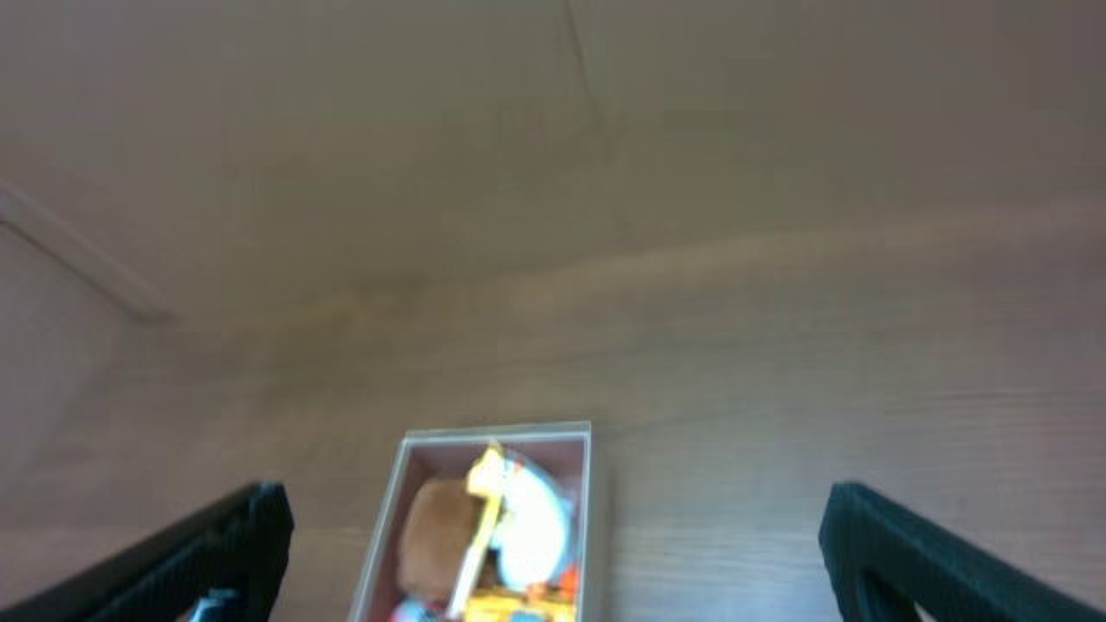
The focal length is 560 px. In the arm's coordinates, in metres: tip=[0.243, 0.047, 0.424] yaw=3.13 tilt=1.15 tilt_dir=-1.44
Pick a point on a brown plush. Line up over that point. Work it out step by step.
Brown plush: pixel (443, 517)
Where the gripper would land: below the picture
Error right in the picture ≈ -0.210 m
Error up in the picture ≈ 0.145 m
Picture right, in the arm's axes = (cos(yaw), sin(yaw)) = (cos(3.13), sin(3.13)) = (-1.000, 0.012)
Picture up, in the arm's axes = (-sin(yaw), cos(yaw)) = (-0.012, -1.000)
Move = error right * picture right + error up * picture up = -0.210 * (-1.000, 0.012) + 0.145 * (-0.012, -1.000) = (0.208, -0.148) m
Goal = tip + move = (0.243, 0.047) + (0.208, -0.148) = (0.451, -0.101) m
Length of the move = sqrt(0.208^2 + (-0.148)^2) = 0.255 m
Lined up to begin with (within 0.02 m)? 0.255 >= 0.02, so no
